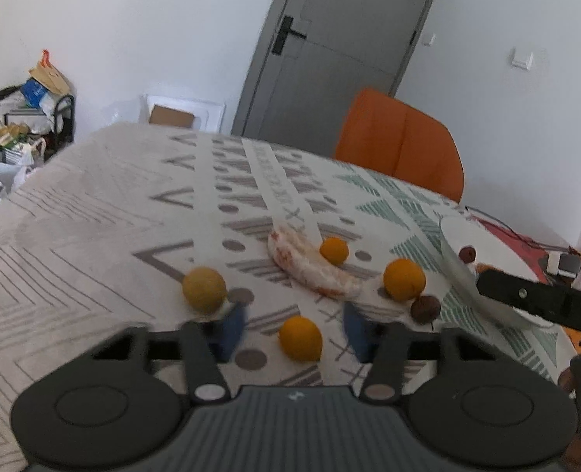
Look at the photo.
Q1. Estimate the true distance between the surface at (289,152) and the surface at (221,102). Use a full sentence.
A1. Measured point to point, the surface at (289,152) and the surface at (221,102) are 1214 mm apart.

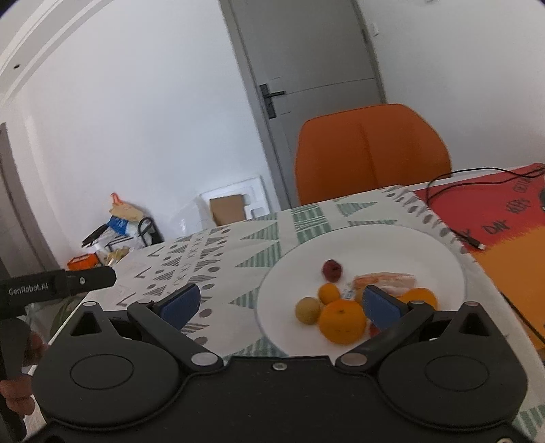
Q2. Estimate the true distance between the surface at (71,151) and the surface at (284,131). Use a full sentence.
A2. Measured point to point, the surface at (71,151) and the surface at (284,131) are 1824 mm apart.

